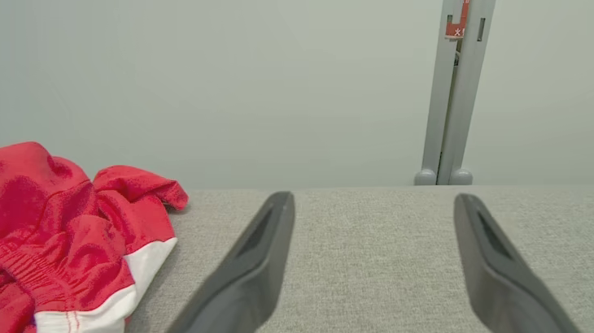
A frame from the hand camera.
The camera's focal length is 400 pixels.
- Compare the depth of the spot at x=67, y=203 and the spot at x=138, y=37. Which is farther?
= spot at x=138, y=37
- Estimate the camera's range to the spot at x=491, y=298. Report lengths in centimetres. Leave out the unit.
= 7.4
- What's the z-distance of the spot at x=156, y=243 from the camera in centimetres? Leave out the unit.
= 28.0
